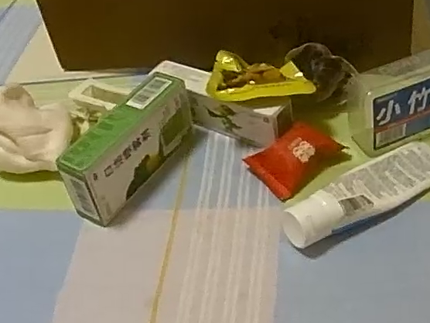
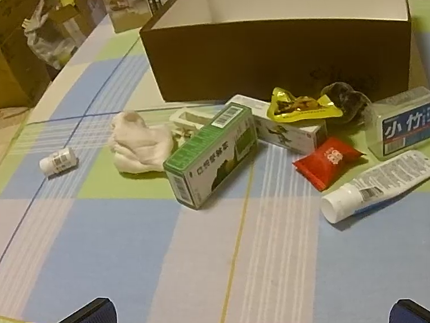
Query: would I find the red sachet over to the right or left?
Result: right
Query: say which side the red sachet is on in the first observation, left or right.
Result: right
